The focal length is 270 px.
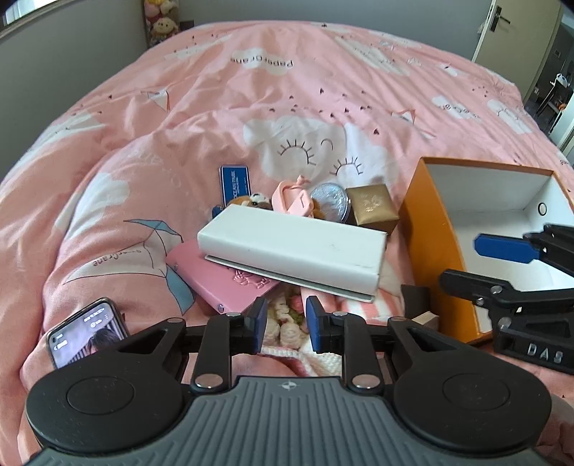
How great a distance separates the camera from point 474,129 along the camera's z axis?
50.2 cm

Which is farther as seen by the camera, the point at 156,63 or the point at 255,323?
the point at 156,63

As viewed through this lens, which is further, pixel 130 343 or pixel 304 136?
pixel 304 136

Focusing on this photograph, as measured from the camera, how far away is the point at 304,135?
1.298ft

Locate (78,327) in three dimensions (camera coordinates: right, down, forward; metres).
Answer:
(-0.145, 0.061, 0.136)

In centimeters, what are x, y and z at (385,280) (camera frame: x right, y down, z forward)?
(8.2, 3.4, 21.4)

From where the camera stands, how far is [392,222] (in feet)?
1.057

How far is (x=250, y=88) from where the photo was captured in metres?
0.511

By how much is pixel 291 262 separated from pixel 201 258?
0.093m

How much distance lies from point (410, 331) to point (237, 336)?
68mm

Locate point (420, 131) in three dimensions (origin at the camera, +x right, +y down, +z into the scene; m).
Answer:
(0.260, -0.211, 0.448)

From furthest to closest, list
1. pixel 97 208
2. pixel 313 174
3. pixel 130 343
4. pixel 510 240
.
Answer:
pixel 313 174
pixel 97 208
pixel 510 240
pixel 130 343

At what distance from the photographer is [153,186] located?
0.855ft

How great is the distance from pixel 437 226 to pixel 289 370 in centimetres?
20.8

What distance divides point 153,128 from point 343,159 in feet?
1.074

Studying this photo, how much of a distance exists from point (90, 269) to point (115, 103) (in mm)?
406

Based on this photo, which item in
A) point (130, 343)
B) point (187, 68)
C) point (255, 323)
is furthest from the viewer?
point (187, 68)

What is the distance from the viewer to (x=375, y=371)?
6.4 cm

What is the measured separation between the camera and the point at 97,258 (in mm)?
179

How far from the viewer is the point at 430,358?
0.210ft

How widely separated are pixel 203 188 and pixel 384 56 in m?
0.746

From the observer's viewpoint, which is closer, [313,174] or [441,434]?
[441,434]

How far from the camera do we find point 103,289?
166 millimetres
